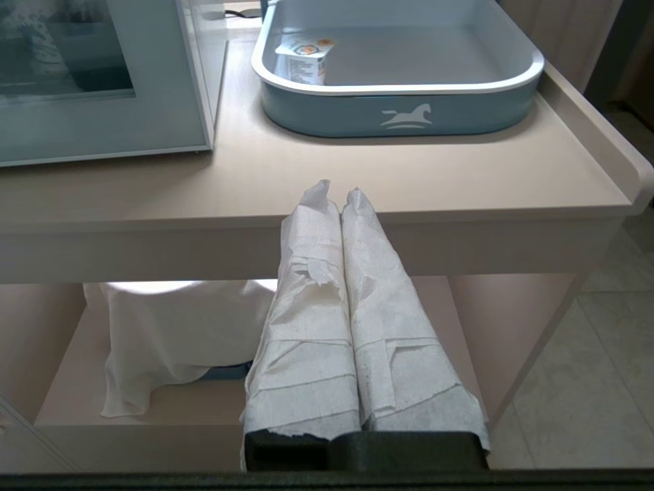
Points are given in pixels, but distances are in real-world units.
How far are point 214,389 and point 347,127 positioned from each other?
1.845ft

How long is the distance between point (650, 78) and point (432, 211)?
2310 mm

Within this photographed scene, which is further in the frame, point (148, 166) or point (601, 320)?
point (601, 320)

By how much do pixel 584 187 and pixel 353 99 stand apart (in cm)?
25.2

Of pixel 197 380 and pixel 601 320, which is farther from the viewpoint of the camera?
pixel 601 320

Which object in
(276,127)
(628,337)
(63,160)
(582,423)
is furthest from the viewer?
(628,337)

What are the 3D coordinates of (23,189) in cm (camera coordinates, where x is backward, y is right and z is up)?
(-45.0, -32.5, 6.0)

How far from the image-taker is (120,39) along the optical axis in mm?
392

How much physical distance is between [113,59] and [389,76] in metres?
0.380

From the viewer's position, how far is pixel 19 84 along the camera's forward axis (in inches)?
16.04

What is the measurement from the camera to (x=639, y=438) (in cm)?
118.6

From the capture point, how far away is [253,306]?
0.699 meters

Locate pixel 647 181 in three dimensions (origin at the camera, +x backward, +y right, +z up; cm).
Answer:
(-43.2, 30.0, 6.0)

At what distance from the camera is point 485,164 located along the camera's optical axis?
0.480m

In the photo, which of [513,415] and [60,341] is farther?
[513,415]

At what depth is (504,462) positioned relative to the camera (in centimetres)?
112.1

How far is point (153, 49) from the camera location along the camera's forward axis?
40.2 cm

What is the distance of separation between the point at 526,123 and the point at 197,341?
0.588m

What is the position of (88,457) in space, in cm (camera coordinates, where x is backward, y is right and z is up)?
(-87.3, -49.2, -43.6)

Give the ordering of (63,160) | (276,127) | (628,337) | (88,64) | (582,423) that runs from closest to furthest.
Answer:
(88,64) < (63,160) < (276,127) < (582,423) < (628,337)

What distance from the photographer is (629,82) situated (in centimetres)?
222.5

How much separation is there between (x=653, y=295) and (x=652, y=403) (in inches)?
15.48

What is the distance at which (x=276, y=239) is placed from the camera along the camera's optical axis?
0.440 m
